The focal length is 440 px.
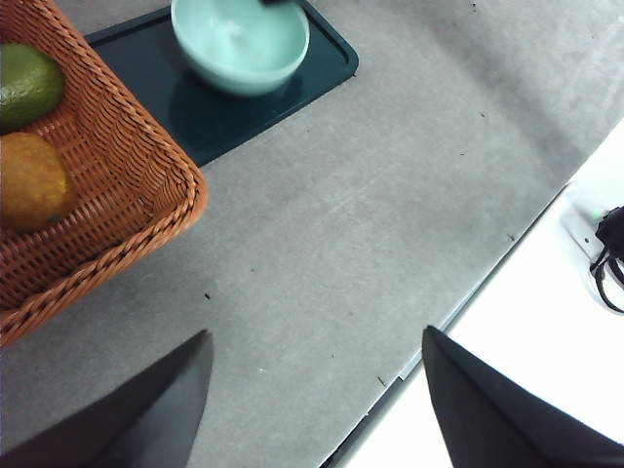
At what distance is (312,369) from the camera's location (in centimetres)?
35.6

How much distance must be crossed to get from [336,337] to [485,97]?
369 mm

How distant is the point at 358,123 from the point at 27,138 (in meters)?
0.300

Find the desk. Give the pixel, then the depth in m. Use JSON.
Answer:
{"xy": [322, 215], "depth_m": 0.415}

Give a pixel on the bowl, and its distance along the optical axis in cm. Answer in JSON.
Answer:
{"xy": [241, 40], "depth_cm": 45.0}

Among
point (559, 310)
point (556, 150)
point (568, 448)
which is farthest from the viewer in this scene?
point (556, 150)

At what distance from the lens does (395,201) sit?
1.467 ft

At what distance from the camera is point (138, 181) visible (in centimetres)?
35.2

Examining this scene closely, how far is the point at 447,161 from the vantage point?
491mm

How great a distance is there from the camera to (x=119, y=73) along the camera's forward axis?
40.8cm

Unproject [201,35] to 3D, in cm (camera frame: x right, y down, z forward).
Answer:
(-11.2, -18.9, 42.3)

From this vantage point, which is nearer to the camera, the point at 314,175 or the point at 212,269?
the point at 212,269

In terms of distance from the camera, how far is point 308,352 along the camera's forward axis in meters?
0.360

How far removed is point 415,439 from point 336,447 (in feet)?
0.219

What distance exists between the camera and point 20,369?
0.979ft

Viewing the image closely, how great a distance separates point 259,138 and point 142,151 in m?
0.125

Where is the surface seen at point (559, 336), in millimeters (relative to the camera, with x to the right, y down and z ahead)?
(236, 101, 438)

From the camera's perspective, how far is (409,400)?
1.211 ft

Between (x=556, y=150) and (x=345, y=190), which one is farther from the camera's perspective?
(x=556, y=150)
